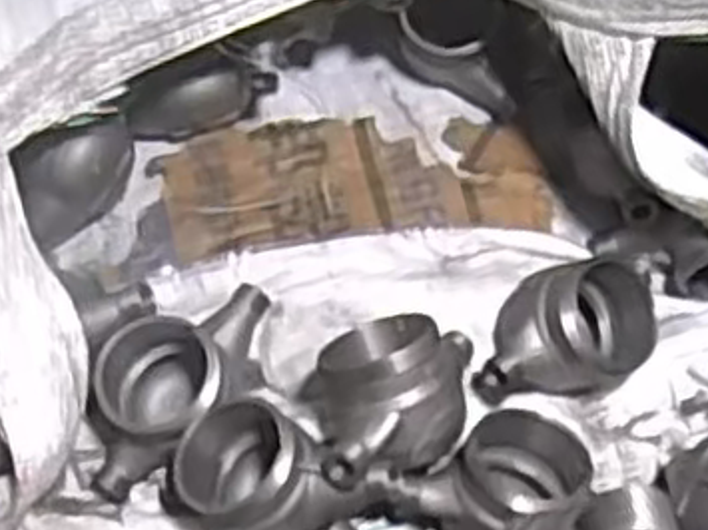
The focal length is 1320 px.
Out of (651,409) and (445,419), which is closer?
(445,419)

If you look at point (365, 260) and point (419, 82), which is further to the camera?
point (419, 82)

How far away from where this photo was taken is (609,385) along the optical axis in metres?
0.892

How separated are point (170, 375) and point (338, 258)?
0.481 feet

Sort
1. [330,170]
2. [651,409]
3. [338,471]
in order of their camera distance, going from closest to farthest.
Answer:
[338,471], [651,409], [330,170]

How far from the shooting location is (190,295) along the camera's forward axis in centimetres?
92.7

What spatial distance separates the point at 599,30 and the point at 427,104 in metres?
0.235

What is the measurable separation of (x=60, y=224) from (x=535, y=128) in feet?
1.187

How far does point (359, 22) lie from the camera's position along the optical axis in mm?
1075

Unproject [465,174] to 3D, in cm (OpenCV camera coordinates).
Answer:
(8.5, -6.9, 99.8)

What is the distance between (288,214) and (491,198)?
0.152 metres

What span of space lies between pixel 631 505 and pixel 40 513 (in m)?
0.566

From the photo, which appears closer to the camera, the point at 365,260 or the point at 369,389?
the point at 369,389

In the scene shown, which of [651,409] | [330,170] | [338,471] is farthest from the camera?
[330,170]

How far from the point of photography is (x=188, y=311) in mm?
919

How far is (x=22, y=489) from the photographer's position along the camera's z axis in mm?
819

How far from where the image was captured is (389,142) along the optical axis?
99.5 cm

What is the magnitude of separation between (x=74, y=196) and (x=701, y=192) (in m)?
0.438

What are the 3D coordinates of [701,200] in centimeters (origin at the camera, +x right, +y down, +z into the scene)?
(23.1, -4.3, 87.5)

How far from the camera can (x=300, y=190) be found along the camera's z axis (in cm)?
98.5

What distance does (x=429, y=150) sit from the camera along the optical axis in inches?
40.08

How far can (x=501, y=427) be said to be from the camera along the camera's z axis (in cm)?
81.5

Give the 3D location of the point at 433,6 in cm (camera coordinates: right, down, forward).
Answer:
(7.4, -23.9, 121.7)
